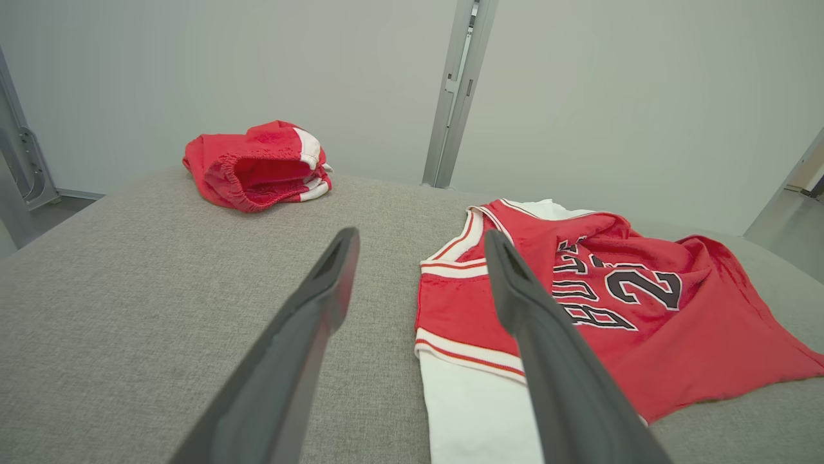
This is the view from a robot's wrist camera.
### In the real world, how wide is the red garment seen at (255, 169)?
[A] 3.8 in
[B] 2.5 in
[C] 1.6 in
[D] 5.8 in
D

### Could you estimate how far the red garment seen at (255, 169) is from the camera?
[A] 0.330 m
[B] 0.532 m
A

